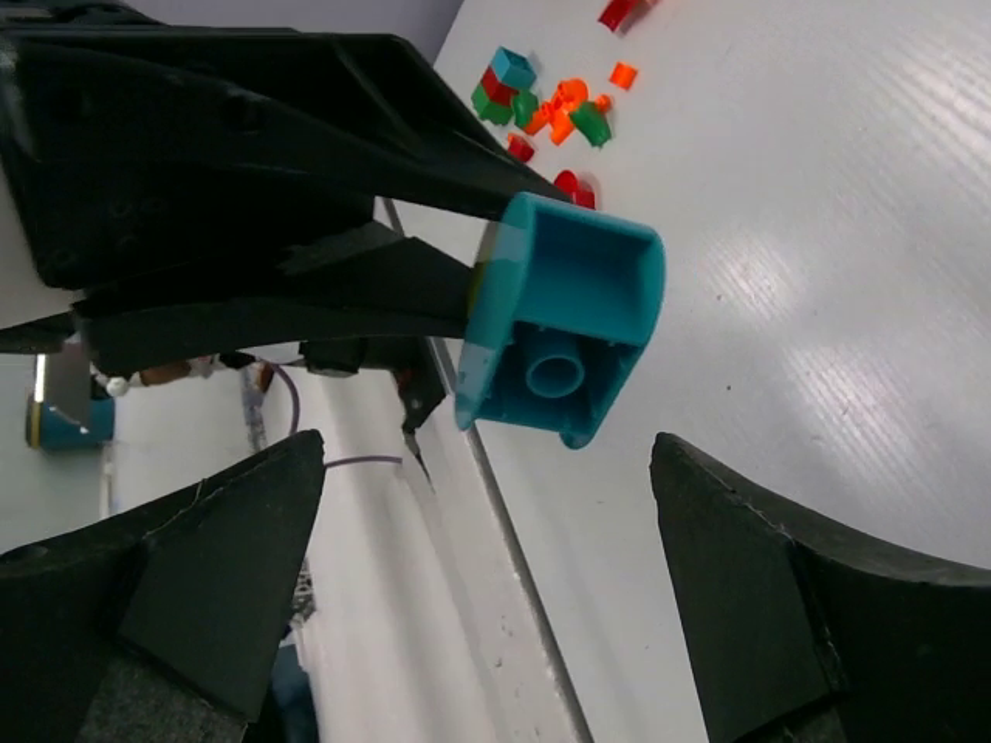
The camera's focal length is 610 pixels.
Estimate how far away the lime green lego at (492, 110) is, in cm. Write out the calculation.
True size ≈ 4.3 cm
Edge pixels: (473, 95), (508, 123)
Apparent size = sqrt((508 - 473)^2 + (123 - 95)^2) = 45 px
Depth = focal length * true size / apparent size = 610 * 4.3 / 45 = 58.3 cm
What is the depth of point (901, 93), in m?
0.313
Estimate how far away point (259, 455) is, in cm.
12.3
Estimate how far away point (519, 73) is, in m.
0.553
